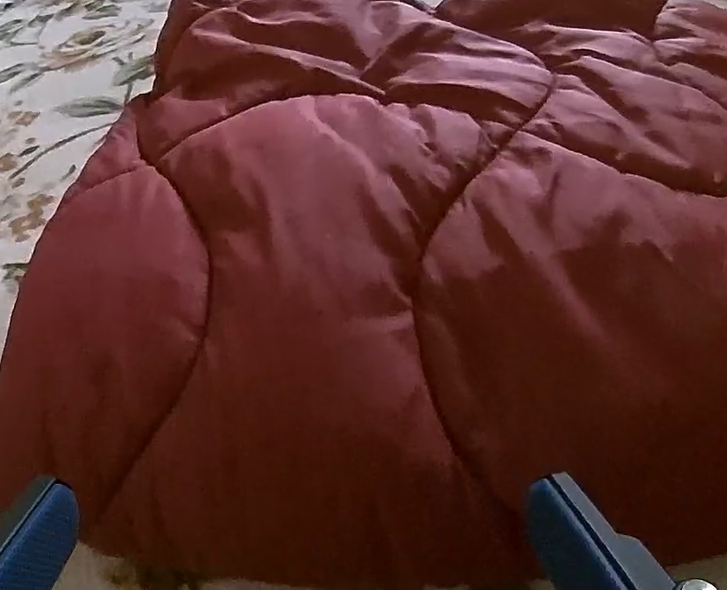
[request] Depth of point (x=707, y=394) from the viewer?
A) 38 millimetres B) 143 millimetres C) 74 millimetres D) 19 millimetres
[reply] B
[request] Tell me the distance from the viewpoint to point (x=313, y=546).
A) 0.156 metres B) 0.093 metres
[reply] A
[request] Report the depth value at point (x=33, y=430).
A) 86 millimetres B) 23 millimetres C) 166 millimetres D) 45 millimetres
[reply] C
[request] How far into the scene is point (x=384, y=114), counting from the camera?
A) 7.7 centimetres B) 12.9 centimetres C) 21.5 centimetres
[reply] C
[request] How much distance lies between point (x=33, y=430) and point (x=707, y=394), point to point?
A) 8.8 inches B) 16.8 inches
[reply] A
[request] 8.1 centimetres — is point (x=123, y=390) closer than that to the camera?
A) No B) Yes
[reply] A
